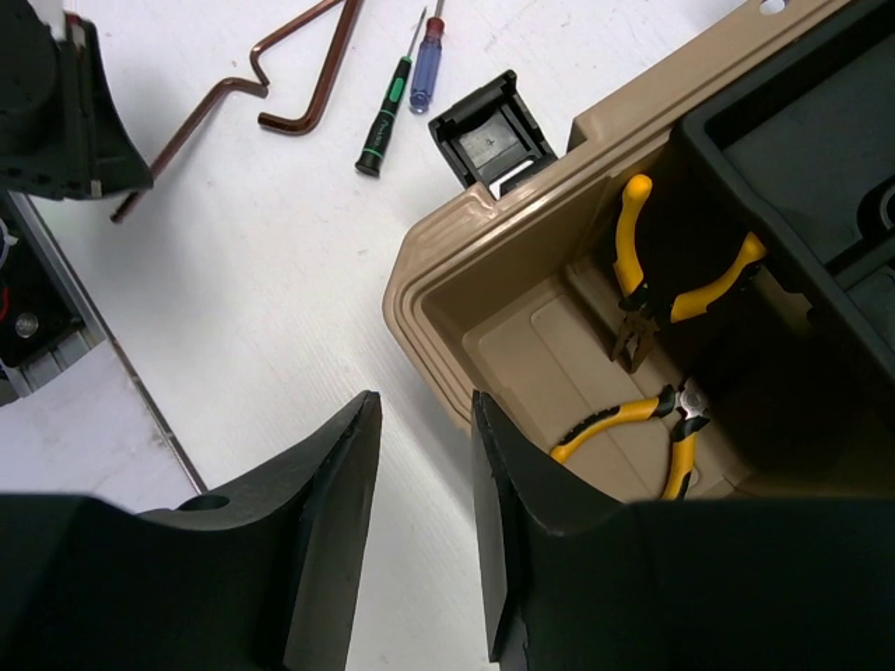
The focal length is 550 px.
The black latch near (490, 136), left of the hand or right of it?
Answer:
The black latch near (490, 136)? right.
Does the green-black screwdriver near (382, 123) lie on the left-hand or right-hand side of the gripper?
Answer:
Left, judging by the image.
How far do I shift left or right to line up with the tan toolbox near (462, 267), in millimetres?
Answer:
12 millimetres to the right, approximately.
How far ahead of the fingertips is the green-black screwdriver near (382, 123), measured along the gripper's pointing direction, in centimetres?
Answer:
It's 31.7 centimetres.
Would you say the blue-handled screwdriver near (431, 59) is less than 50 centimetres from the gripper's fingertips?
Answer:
yes
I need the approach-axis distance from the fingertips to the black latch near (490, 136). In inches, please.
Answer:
I'd say 7.4 inches.
